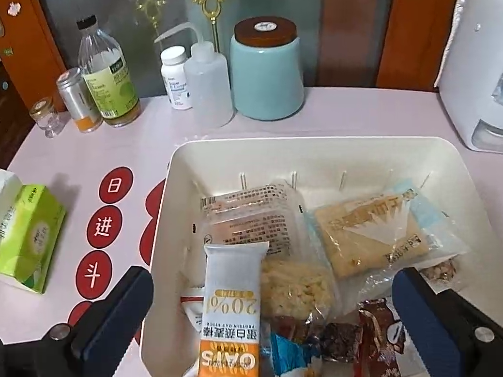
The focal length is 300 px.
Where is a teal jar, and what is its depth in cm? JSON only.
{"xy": [266, 76], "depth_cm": 38.6}
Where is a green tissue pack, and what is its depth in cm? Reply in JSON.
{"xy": [17, 220], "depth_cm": 27.1}
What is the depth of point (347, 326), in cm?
24.8
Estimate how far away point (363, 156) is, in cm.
32.3
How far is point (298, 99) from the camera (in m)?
0.442
